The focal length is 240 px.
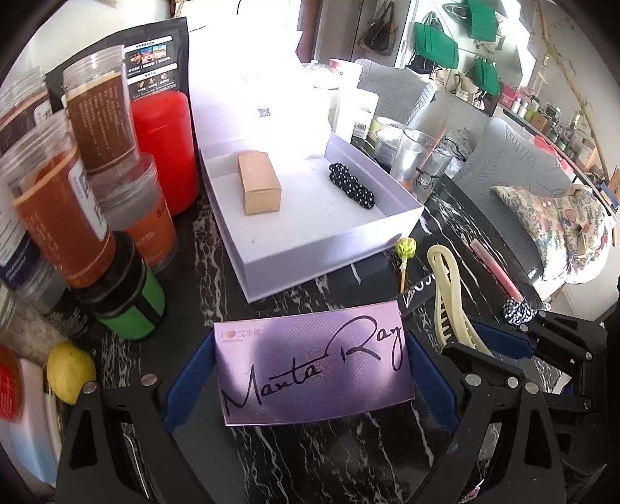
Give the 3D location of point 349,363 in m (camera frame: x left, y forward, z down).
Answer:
(-0.018, 0.097, 0.045)

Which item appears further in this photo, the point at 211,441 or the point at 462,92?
the point at 462,92

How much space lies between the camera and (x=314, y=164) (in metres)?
0.386

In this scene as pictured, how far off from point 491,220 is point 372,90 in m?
0.625

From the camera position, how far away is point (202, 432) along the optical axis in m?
0.143

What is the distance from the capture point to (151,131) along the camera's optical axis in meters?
0.177

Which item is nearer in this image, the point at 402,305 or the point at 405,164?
the point at 402,305

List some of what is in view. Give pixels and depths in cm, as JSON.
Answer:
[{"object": "purple box", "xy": [314, 365], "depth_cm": 9.7}]

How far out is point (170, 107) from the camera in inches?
7.17

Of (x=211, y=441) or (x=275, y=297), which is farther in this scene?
(x=275, y=297)

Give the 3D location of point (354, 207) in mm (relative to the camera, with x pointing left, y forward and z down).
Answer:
(-64, 327, -78)

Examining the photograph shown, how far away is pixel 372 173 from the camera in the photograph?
32.2 cm

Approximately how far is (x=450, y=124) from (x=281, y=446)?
2.604 metres

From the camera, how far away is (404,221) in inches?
10.25

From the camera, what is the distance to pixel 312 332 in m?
0.102

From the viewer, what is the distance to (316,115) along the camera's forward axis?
0.356 m

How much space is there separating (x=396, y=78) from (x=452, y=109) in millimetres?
1722

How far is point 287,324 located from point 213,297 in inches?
5.68
